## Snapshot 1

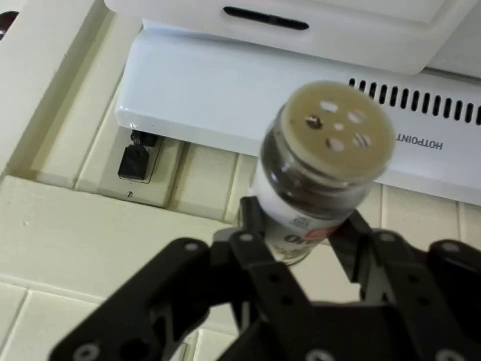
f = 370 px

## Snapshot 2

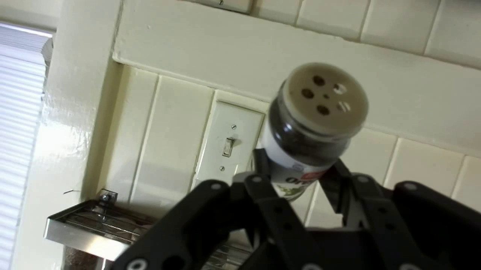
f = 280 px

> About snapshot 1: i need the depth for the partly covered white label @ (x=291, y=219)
About 14.1 cm
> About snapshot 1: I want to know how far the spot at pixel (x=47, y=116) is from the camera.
About 40.2 cm
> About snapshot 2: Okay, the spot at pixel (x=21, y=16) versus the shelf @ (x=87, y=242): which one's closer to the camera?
The shelf @ (x=87, y=242)
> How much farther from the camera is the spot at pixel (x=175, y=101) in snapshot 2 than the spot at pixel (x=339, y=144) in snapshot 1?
24.1 cm
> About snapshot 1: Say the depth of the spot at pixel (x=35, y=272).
About 31.3 cm
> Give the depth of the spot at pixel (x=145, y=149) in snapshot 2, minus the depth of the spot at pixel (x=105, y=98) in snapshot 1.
-5.6 cm
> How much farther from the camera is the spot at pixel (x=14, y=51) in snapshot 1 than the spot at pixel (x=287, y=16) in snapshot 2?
8.1 cm
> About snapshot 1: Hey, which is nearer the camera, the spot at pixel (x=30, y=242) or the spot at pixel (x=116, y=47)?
The spot at pixel (x=30, y=242)
